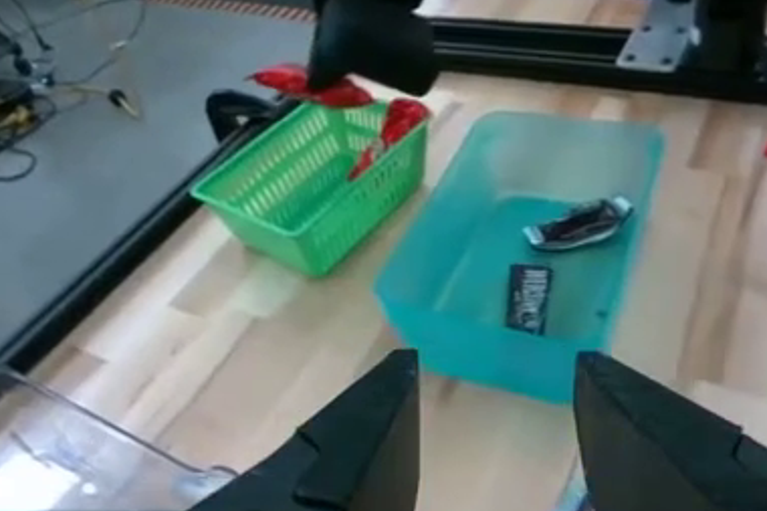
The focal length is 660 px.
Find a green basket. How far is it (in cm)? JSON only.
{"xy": [315, 221], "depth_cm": 41.9}
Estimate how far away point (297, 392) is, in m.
0.392
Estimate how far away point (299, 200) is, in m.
0.529
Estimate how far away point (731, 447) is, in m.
0.071
